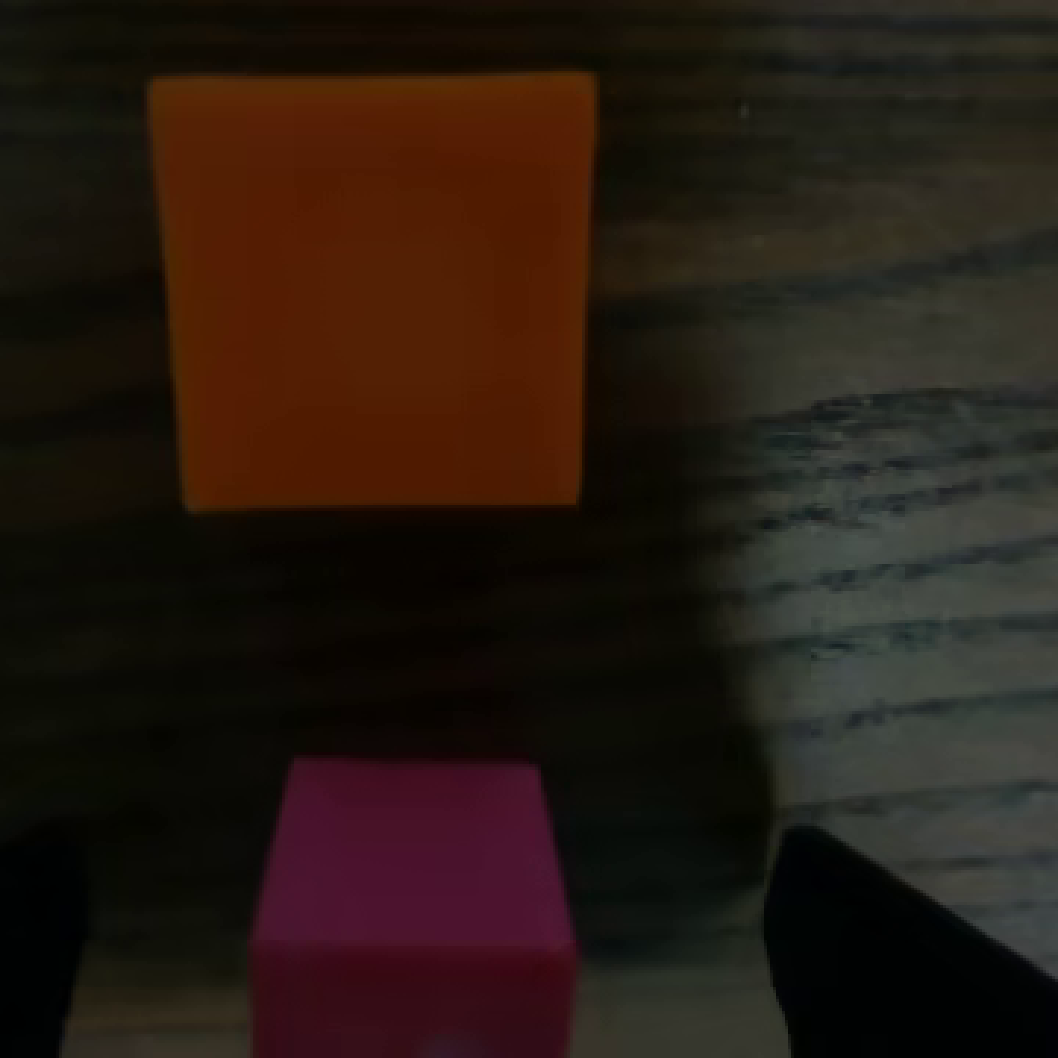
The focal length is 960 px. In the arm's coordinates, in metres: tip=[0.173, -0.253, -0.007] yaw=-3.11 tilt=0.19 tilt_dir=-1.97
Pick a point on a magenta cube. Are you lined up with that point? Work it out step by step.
Magenta cube: at (409, 897)
Where the gripper would land: (416, 883)
Gap right in the image ≈ -0.001 m
Gap up in the image ≈ 0.010 m
Image right, in the arm's axes = (cos(yaw), sin(yaw)) = (cos(-3.11), sin(-3.11)) = (-1.000, -0.032)
Image up, in the arm's axes = (-sin(yaw), cos(yaw)) = (0.032, -1.000)
Move = gap right × image right + gap up × image up = -0.001 × (-1.000, -0.032) + 0.010 × (0.032, -1.000) = (0.001, -0.010) m
Target = tip + move = (0.173, -0.253) + (0.001, -0.010) = (0.174, -0.263) m
Length of the move = √(0.001² + (-0.010)²) = 0.010 m
Lined up (within 0.02 m)? 0.010 < 0.02, so yes
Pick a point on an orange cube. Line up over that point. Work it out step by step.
Orange cube: at (371, 286)
Where the gripper would land: (416, 883)
Gap right in the image ≈ -0.003 m
Gap up in the image ≈ 0.060 m
Image right, in the arm's axes = (cos(yaw), sin(yaw)) = (cos(-3.11), sin(-3.11)) = (-1.000, -0.032)
Image up, in the arm's axes = (-sin(yaw), cos(yaw)) = (0.032, -1.000)
Move = gap right × image right + gap up × image up = -0.003 × (-1.000, -0.032) + 0.060 × (0.032, -1.000) = (0.005, -0.060) m
Target = tip + move = (0.173, -0.253) + (0.005, -0.060) = (0.178, -0.313) m
Length of the move = √(0.005² + (-0.060)²) = 0.060 m
Lined up already (within 0.02 m)? 0.060 ≥ 0.02, so no
